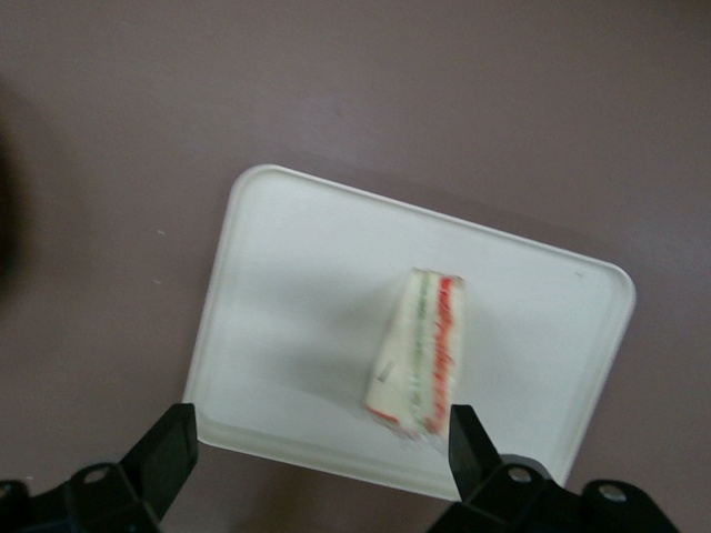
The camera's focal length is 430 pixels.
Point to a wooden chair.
not in the image
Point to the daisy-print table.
not found
Can the camera see the sandwich right now?
yes
